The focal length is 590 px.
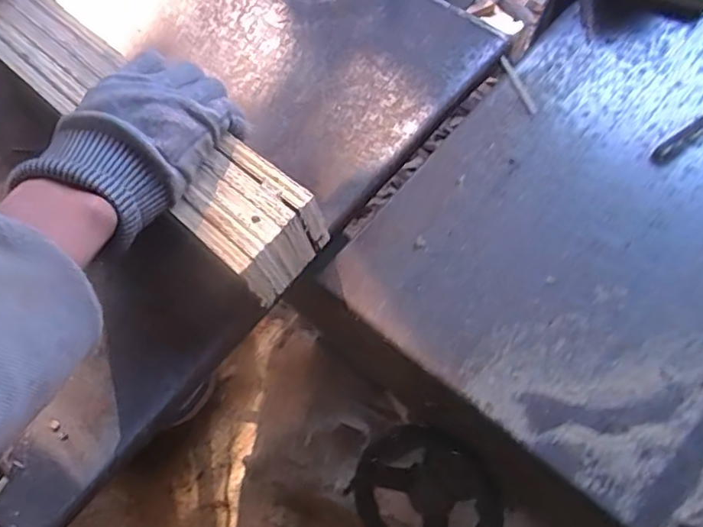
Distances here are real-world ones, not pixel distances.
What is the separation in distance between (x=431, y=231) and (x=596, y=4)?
241mm

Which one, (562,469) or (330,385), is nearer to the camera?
(562,469)

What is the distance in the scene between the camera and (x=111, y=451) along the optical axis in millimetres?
379

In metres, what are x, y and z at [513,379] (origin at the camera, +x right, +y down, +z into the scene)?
(0.100, 0.072, 0.368)

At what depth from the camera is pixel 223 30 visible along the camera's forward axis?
20.19 inches

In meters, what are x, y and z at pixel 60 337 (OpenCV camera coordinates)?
(-0.138, 0.035, 0.272)

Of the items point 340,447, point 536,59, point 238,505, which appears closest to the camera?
point 536,59

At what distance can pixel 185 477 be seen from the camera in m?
1.088

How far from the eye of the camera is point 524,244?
0.405 m

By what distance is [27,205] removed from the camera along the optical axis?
313mm

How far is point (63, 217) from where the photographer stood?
0.312 m

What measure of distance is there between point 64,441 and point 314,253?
210 millimetres

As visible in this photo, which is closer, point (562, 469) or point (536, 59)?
point (562, 469)

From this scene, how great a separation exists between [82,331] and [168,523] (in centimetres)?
90.9

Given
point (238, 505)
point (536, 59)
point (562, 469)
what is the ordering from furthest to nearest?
point (238, 505) > point (536, 59) > point (562, 469)

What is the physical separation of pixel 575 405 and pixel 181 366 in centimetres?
25.5

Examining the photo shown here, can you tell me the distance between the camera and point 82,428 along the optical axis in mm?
387

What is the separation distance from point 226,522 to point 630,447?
83.4 centimetres

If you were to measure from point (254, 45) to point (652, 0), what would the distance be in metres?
0.318

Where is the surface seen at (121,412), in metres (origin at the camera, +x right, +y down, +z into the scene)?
(-0.155, 0.100, 0.388)

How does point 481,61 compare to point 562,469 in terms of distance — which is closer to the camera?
point 562,469

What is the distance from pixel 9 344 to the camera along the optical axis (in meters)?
0.241

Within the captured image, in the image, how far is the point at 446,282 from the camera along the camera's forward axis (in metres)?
0.399
